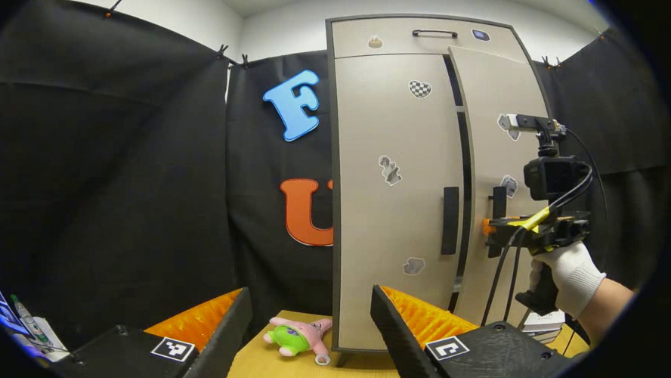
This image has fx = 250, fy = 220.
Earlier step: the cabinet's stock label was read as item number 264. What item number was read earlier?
Item number 264

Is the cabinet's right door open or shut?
The right door is slightly open.

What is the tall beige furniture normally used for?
Storing things

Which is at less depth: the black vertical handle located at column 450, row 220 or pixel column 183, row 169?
The black vertical handle located at column 450, row 220

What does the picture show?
A gloved hand holds a gripper device at the right door of a tall beige cabinet, with a pink and green plush toy below and the letters F and U on a black curtain behind.

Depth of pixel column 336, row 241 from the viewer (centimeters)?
48.6cm

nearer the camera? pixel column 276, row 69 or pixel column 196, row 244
Pixel column 196, row 244

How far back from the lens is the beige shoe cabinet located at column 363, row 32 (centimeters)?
45.8cm

